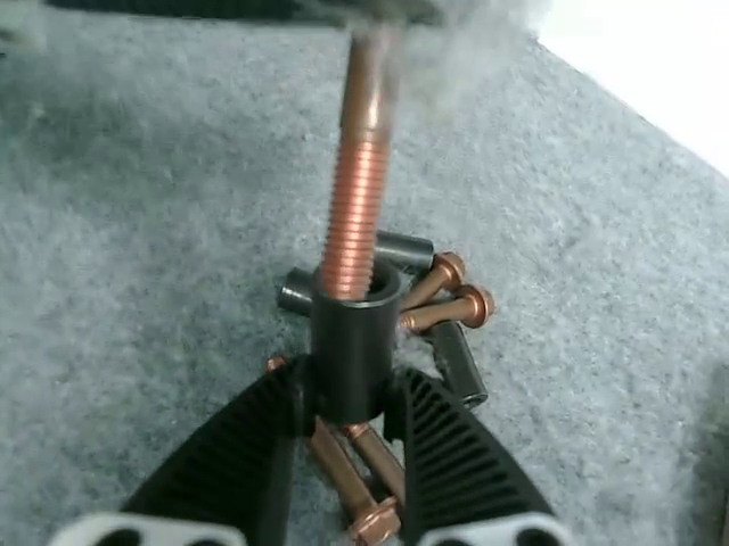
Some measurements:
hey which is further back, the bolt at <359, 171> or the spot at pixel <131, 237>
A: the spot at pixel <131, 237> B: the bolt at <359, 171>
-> A
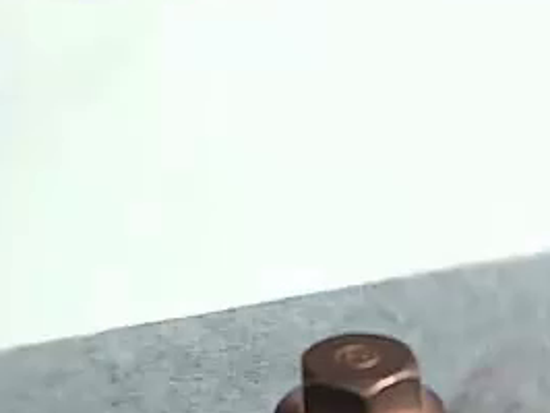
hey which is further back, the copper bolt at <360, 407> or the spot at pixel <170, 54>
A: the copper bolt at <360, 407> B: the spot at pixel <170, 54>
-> B
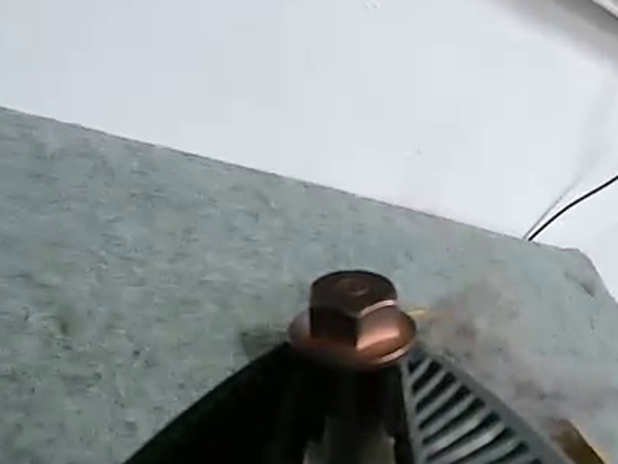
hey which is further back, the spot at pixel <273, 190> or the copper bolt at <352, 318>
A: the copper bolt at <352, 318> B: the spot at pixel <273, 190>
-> B
